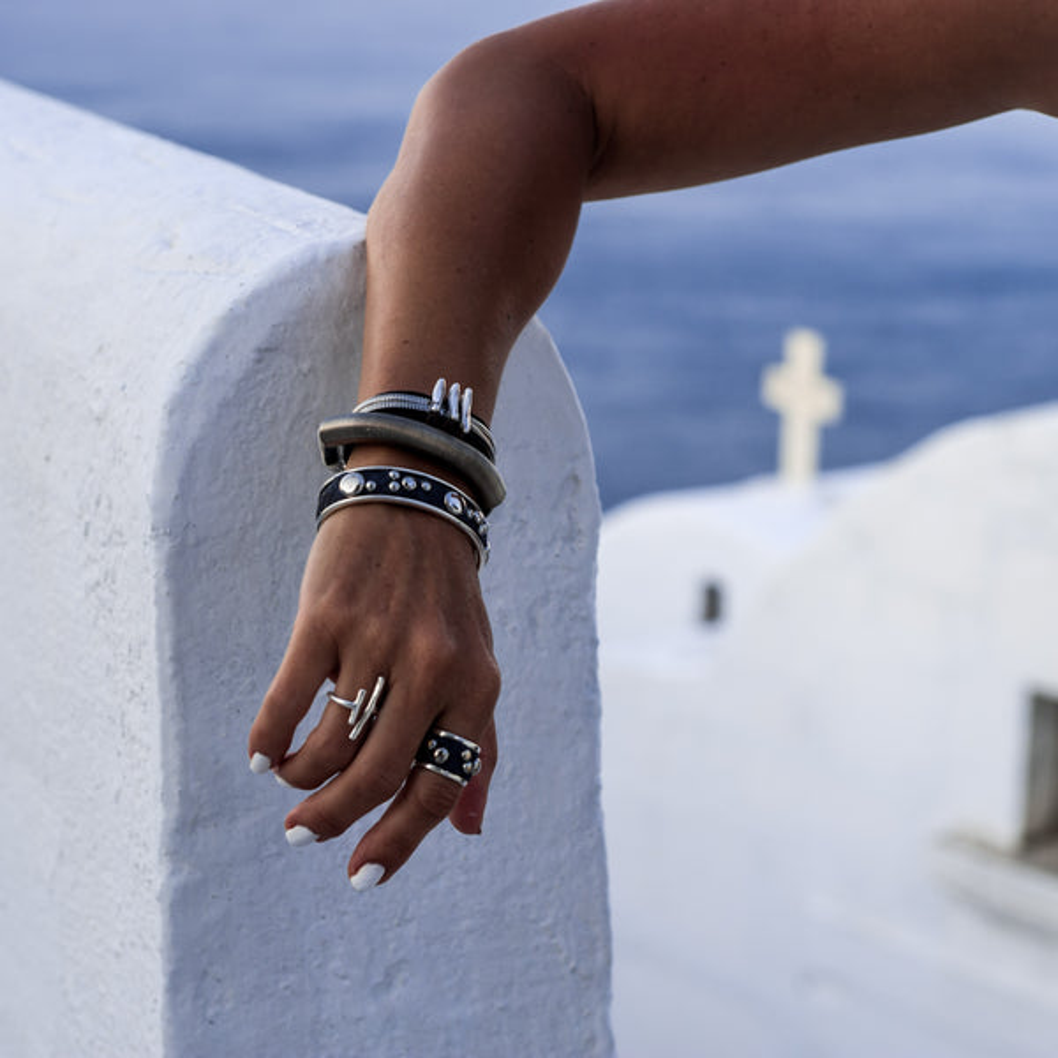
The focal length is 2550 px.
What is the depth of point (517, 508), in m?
1.12
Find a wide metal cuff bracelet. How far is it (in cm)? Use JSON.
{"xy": [413, 441], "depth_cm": 95.1}
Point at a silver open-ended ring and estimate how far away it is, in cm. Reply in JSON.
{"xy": [360, 707], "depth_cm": 91.5}
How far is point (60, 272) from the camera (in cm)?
108.2
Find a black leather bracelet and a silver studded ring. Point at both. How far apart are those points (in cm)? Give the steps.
Black leather bracelet: pixel (406, 496), depth ≈ 94.6 cm
Silver studded ring: pixel (450, 757), depth ≈ 92.6 cm
Difference across the image ≈ 9.7 cm
Depth difference = 94.6 − 92.6 = 2.0 cm
Straight-line distance = √(difference across the image² + depth difference²) = √(9.7² + 2.0²) = 9.9 cm
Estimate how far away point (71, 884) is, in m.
1.11
